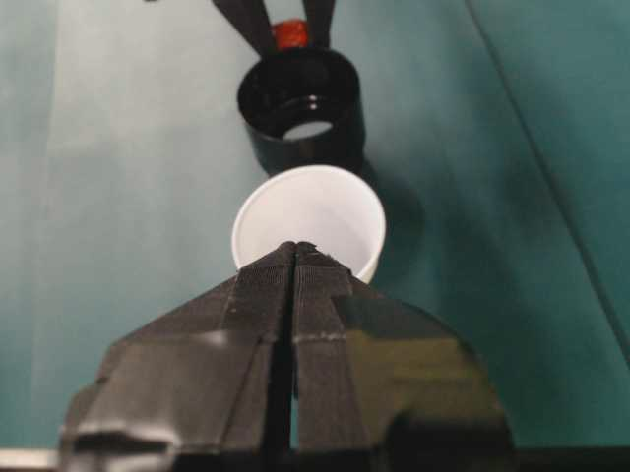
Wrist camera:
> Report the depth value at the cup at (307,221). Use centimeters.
The depth is 35.3 centimeters.
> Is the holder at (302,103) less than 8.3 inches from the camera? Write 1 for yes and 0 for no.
0
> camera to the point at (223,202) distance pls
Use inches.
About 16.5 inches.
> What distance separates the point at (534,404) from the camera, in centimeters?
The depth is 31.9 centimeters.
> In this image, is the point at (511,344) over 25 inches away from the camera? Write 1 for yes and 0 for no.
0
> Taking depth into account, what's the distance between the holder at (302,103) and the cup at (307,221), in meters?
Roughly 0.088 meters in a straight line.
